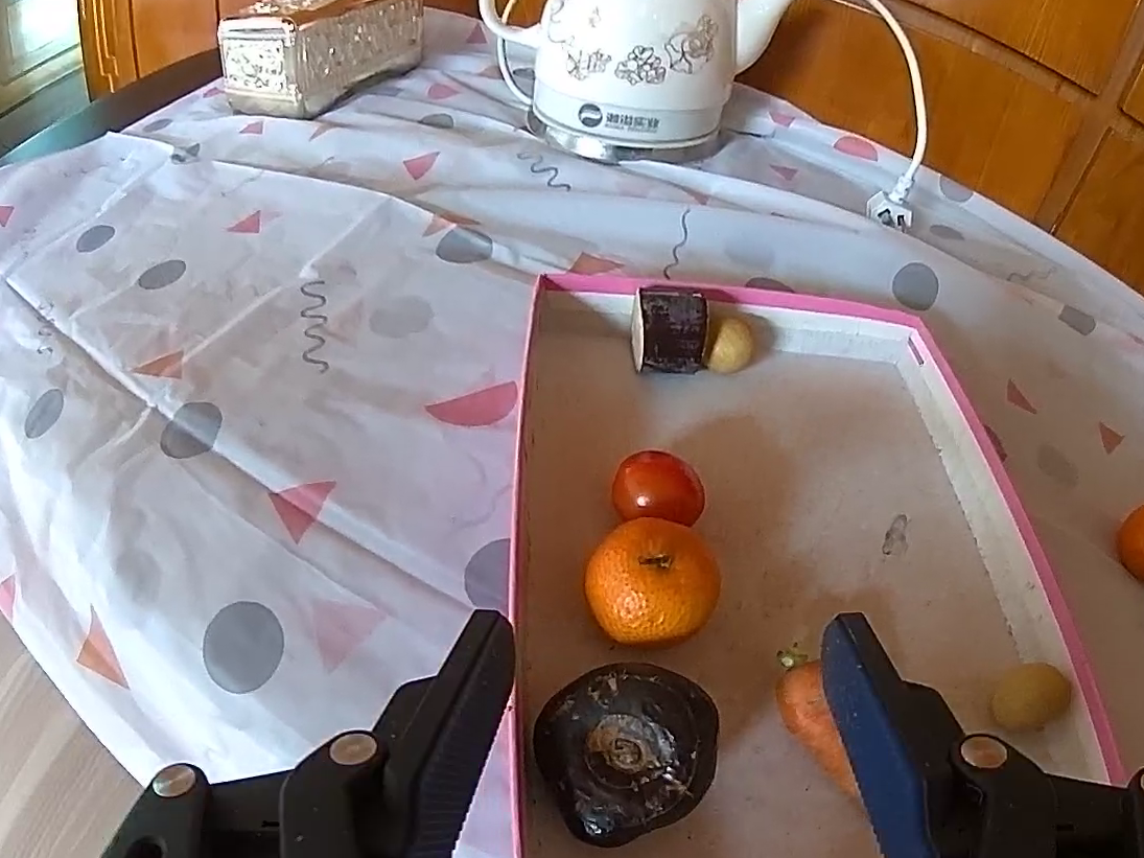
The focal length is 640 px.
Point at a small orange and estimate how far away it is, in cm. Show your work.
Location: (650, 581)
Opposite edges: (585, 581), (720, 581)
Size in pixels = 720 - 585 = 135 px
Actual size ≈ 3.8 cm
Distance = focal length · actual size / size in pixels = 640 · 3.8 / 135 = 18.0 cm
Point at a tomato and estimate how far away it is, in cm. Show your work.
Location: (650, 482)
Opposite edges: (613, 483), (703, 490)
Size in pixels = √((703 - 613)² + (490 - 483)²) = 90 px
Actual size ≈ 3.0 cm
Distance = focal length · actual size / size in pixels = 640 · 3.0 / 90 = 21.3 cm
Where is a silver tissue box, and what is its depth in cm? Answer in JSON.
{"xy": [307, 43], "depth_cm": 37.2}
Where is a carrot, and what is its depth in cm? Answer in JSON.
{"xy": [801, 699], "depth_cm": 17.3}
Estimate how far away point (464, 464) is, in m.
0.227
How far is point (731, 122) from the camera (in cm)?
49.0
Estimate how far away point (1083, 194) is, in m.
0.431
